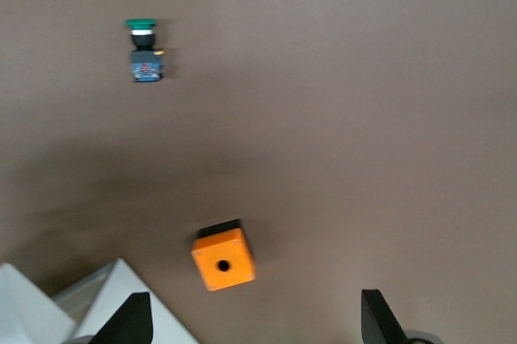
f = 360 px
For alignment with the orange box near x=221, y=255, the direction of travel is left.
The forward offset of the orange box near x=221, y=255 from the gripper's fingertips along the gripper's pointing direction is 0.353 meters.
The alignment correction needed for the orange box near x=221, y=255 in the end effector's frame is 0.073 meters to the left and 0.112 meters down.
